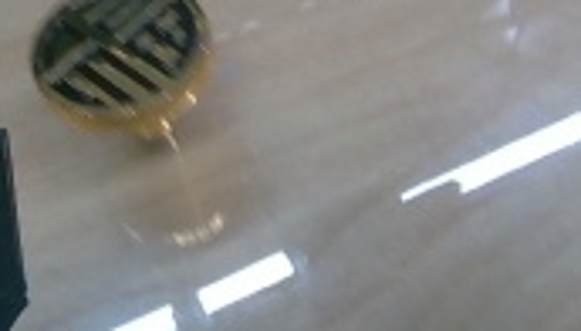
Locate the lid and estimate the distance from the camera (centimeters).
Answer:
(336, 153), 15.6 centimeters

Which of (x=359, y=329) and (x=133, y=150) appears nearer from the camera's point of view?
(x=359, y=329)

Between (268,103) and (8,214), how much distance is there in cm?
8.8

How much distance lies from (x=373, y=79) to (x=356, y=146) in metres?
0.02

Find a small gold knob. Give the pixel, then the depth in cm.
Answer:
(126,52), 13.0 cm

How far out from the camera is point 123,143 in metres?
0.16

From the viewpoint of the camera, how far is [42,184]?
15.8 cm

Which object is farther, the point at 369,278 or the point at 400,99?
the point at 400,99

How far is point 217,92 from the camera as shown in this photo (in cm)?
16.7

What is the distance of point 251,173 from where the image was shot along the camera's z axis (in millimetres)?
155

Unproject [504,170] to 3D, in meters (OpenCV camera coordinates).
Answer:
(0.044, 0.001, 0.151)

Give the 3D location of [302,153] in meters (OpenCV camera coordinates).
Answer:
(0.002, -0.003, 0.157)

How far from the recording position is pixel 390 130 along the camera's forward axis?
15.8 cm

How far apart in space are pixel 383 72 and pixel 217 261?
5.7 cm

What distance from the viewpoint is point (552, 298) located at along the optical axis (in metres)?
0.14

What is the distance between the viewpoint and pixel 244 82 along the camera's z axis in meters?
0.17

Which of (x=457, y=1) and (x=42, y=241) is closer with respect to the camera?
(x=42, y=241)

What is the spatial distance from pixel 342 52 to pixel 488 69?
3.3 centimetres

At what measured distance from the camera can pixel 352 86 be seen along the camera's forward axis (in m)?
0.16
